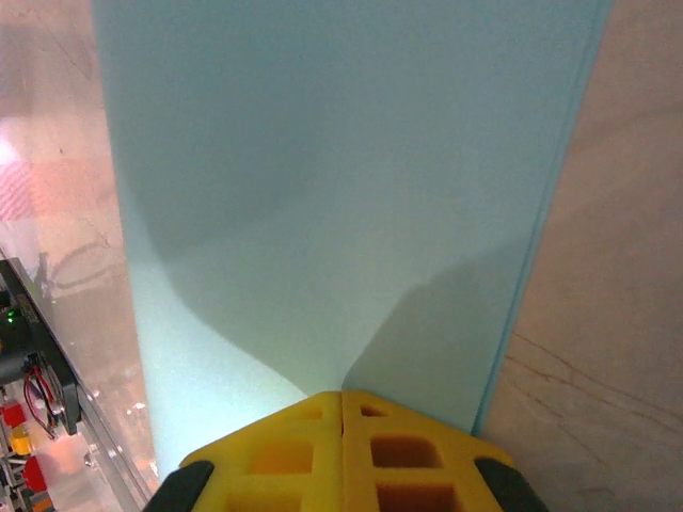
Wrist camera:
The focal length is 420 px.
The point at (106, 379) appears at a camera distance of twenty-five centimetres.
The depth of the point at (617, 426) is six centimetres.
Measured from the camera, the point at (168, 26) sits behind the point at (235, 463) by four centimetres.
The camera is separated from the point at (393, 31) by six centimetres.
